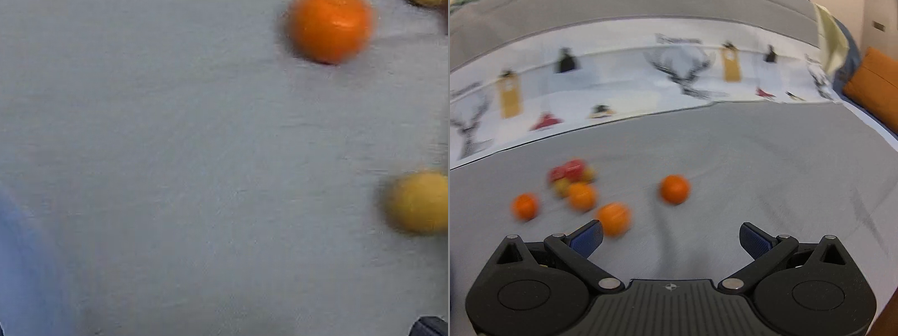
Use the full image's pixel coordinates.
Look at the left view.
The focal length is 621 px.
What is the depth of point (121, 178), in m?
0.256
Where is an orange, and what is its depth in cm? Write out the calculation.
Position in the image: (330, 22)
Endpoints: (290, 7), (370, 39)
Apparent size = sqrt((370 - 290)**2 + (39 - 7)**2) = 86 px
True size ~ 3.9 cm
Distance from the camera = focal length * true size / apparent size = 621 * 3.9 / 86 = 28.2 cm
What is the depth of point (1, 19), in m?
0.295
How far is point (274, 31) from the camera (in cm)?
28.8
